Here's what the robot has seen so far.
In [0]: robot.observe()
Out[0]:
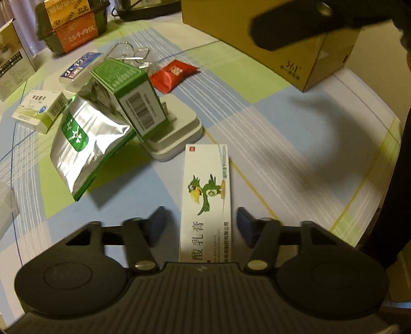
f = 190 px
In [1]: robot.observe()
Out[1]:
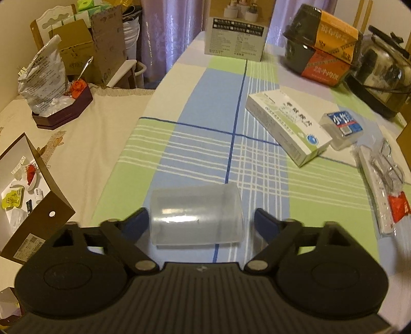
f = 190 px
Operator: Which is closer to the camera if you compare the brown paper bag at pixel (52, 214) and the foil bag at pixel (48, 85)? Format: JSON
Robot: {"value": "brown paper bag"}
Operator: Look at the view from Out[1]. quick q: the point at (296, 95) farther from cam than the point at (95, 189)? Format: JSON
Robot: {"value": false}
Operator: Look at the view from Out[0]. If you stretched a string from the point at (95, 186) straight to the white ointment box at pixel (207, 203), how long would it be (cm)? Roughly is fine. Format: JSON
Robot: {"value_cm": 12}
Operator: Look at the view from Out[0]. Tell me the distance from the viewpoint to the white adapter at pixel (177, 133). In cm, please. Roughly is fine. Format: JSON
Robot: {"value_cm": 18}
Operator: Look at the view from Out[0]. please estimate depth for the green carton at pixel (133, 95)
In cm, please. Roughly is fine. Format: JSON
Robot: {"value_cm": 13}
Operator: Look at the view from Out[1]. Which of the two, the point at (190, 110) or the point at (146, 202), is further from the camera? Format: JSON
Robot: {"value": "point at (190, 110)"}
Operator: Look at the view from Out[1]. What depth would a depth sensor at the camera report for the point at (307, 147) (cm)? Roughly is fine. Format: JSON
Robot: {"value_cm": 21}
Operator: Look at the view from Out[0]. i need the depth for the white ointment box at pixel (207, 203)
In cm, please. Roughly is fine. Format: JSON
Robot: {"value_cm": 15}
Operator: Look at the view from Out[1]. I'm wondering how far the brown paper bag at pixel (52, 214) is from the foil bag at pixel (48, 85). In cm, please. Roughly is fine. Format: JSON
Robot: {"value_cm": 61}
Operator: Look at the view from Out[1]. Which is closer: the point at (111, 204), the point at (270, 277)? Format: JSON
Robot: {"value": "point at (270, 277)"}
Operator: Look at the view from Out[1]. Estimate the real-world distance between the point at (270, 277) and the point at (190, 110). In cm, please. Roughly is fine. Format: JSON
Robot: {"value_cm": 24}
